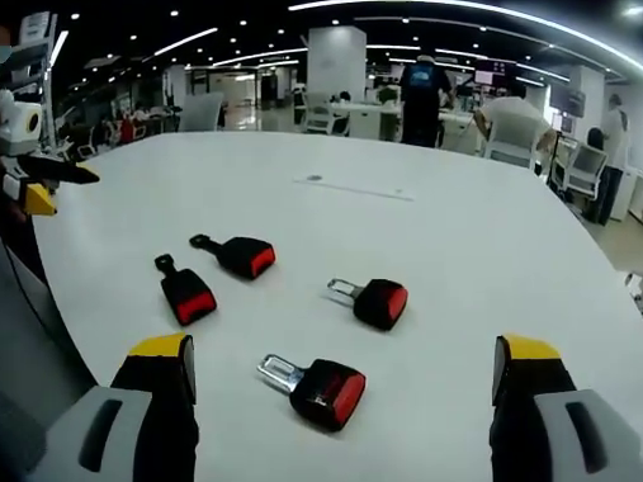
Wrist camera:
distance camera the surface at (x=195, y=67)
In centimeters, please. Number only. 542.2
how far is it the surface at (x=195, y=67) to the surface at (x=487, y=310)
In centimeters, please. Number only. 775.5
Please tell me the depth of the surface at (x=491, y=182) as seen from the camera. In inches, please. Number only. 30.4
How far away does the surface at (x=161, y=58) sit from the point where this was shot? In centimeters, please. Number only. 483.1
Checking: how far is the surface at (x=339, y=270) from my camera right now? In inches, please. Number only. 14.6
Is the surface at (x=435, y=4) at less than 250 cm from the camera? no
